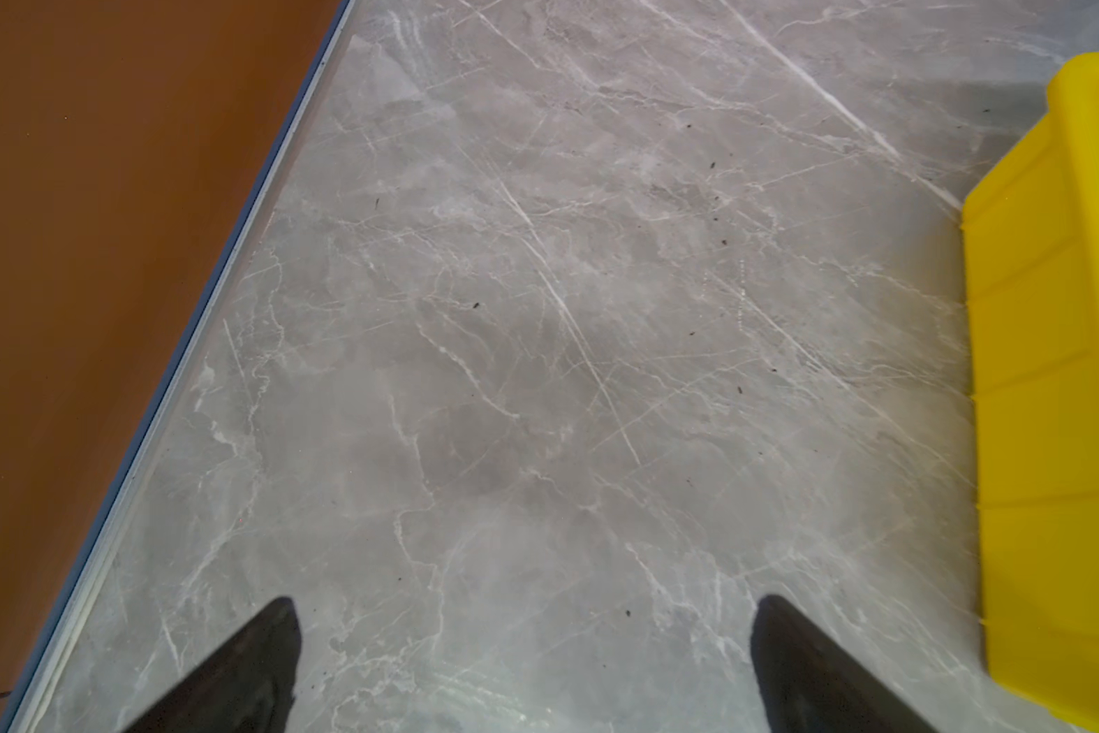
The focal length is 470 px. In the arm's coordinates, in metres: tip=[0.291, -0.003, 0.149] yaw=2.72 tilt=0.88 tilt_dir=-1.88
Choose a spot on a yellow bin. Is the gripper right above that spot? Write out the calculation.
Yellow bin: at (1092, 214)
Going straight down, the gripper lands at: (571, 598)
Gap right in the picture ≈ 0.197 m
Gap up in the picture ≈ 0.118 m
Picture right, in the arm's axes = (cos(yaw), sin(yaw)) = (cos(2.72), sin(2.72)) = (-0.912, 0.409)
Picture up, in the arm's axes = (-sin(yaw), cos(yaw)) = (-0.409, -0.912)
Move = gap right × picture right + gap up × picture up = 0.197 × (-0.912, 0.409) + 0.118 × (-0.409, -0.912) = (-0.228, -0.027) m
Target = tip + move = (0.291, -0.003) + (-0.228, -0.027) = (0.063, -0.030) m
Length of the move = √((-0.228)² + (-0.027)²) = 0.230 m
Lined up (within 0.02 m)? 0.230 ≥ 0.02, so no
